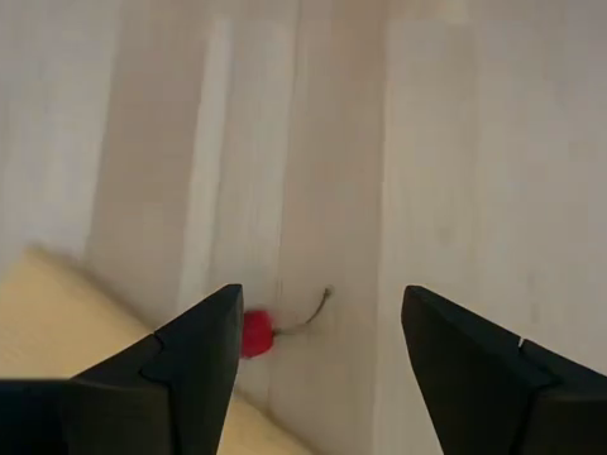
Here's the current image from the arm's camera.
how much to move the arm left or right and up or down so it lines up with the small red berry located at 257,335
Roughly is fine.
2 cm left and 5 cm down, roughly.
From the tips of the fingers, how far forward along the approach axis is the small red berry located at 257,335? Roughly is fine.
Approx. 6 cm.
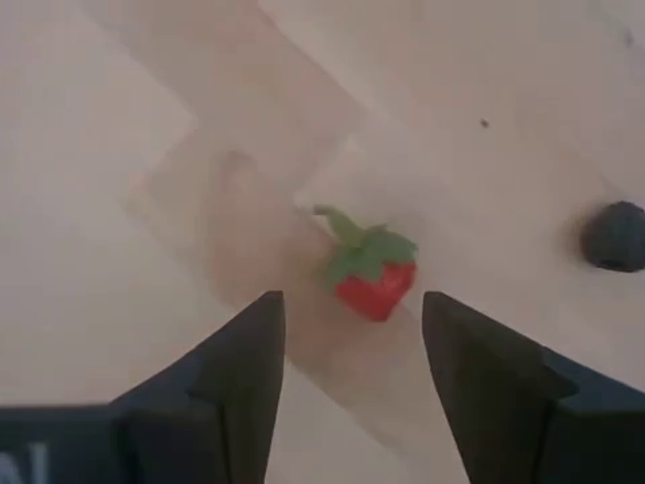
how much to move the arm left or right and up or down so it lines up with the dark berry
Roughly is fine.
10 cm right and 0 cm up, roughly.
From the tips of the fingers, how far forward along the approach axis is the dark berry? Roughly is fine.
Approx. 6 cm.
